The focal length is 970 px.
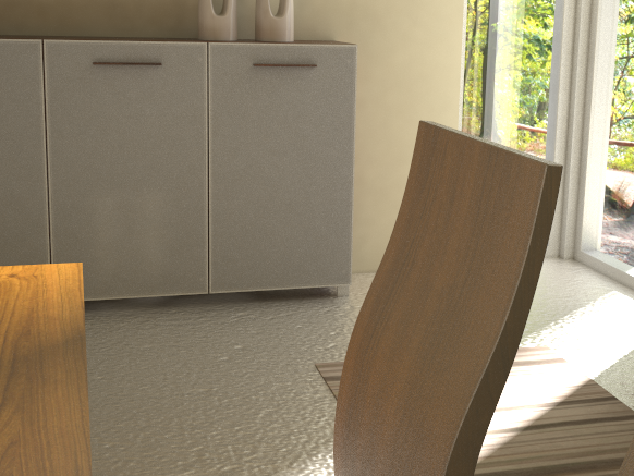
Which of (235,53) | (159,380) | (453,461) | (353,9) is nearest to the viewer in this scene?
(453,461)

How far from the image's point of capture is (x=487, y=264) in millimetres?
985

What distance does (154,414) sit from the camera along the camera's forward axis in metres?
2.81

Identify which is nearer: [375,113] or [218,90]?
[218,90]

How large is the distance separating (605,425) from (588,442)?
0.13 metres

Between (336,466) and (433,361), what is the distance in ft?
1.09

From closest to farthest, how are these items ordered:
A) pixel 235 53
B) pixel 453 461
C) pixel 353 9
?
pixel 453 461
pixel 235 53
pixel 353 9

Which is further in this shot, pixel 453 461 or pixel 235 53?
pixel 235 53

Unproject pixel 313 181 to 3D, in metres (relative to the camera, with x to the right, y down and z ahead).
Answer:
(-0.01, -0.22, 3.79)

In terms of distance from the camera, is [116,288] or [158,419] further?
[116,288]

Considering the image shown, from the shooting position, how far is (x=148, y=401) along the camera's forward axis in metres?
2.90

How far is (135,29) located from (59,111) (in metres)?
0.53

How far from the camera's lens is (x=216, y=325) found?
3584mm

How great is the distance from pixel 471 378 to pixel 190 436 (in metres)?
1.84

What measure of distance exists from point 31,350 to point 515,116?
3659 millimetres

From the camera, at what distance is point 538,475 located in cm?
246

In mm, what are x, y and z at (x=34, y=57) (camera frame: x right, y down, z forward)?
(-995, -639, 3437)

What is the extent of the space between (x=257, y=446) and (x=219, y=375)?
0.52 metres

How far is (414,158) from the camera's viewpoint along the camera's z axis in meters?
1.23

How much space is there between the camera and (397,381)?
1.10 m

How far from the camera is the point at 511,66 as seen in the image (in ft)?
14.3

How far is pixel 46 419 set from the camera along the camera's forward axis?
0.88 m

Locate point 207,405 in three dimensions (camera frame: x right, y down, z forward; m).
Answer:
(-0.32, 0.49, 2.88)
